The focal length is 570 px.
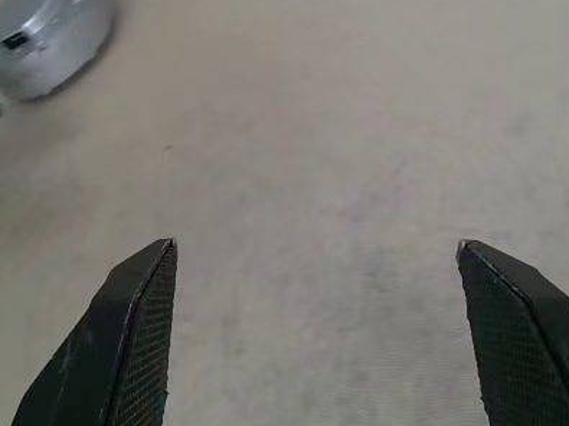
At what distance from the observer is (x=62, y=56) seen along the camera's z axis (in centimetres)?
32.1

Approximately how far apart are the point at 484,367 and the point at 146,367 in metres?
0.052

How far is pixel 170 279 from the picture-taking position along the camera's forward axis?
0.099 meters

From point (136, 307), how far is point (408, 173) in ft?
0.435

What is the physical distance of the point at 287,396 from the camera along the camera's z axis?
6.80 inches

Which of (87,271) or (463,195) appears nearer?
(463,195)

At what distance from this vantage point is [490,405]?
91 millimetres

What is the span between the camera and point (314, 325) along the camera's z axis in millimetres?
180

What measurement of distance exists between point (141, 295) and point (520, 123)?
0.487 feet

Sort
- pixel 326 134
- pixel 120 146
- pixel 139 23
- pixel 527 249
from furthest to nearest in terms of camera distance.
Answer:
pixel 139 23
pixel 120 146
pixel 326 134
pixel 527 249

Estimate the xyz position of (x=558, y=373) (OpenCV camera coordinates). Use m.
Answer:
(0.034, 0.020, 0.073)

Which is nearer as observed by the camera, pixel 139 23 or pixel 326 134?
pixel 326 134

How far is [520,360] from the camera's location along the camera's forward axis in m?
0.081

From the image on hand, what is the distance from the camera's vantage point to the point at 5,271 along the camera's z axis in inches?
10.18

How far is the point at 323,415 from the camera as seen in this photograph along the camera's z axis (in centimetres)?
16.6

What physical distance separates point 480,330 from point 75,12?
0.997ft

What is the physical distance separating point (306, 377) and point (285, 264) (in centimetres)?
4.0

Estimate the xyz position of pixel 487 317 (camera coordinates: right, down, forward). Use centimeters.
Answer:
(3.2, 1.6, 9.2)

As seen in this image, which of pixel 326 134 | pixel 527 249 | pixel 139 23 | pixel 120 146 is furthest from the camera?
pixel 139 23

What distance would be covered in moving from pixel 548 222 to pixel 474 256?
80 millimetres

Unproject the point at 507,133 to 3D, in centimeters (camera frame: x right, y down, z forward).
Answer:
(7.2, -2.6, 18.7)

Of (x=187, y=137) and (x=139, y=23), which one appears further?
(x=139, y=23)

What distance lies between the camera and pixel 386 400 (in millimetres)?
160
